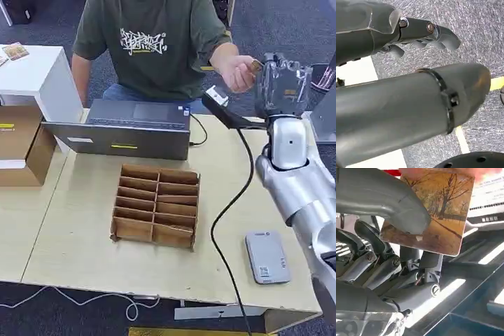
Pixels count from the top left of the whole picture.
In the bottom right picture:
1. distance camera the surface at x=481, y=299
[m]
2.72 m
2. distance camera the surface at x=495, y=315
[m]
2.34 m
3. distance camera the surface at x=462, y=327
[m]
2.28 m
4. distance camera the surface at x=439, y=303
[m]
2.94 m
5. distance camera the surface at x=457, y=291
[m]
3.14 m
